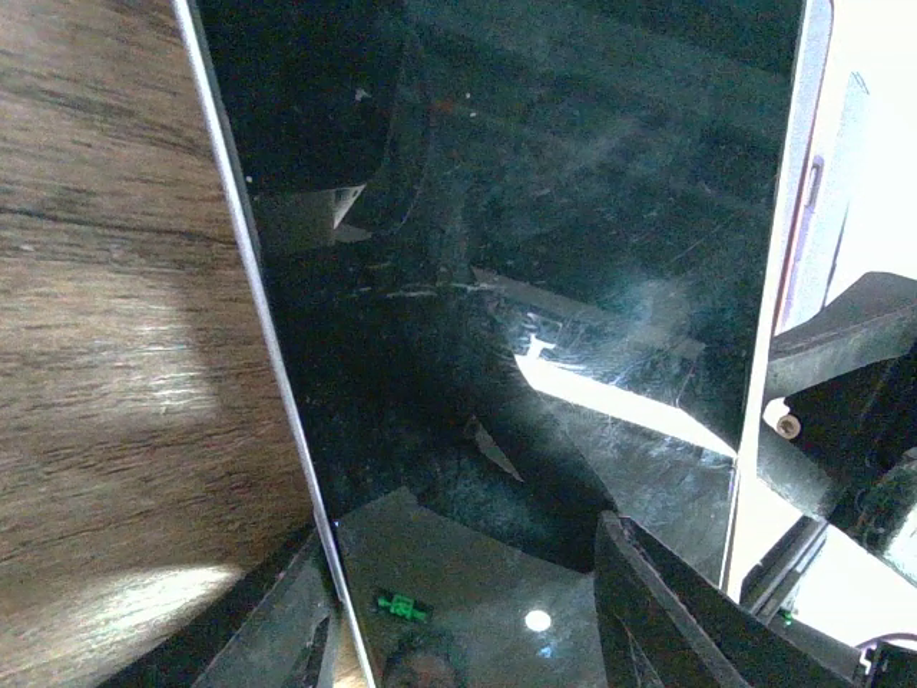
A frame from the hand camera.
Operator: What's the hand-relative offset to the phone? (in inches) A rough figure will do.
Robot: 0 to the right; 2 up; 0 forward
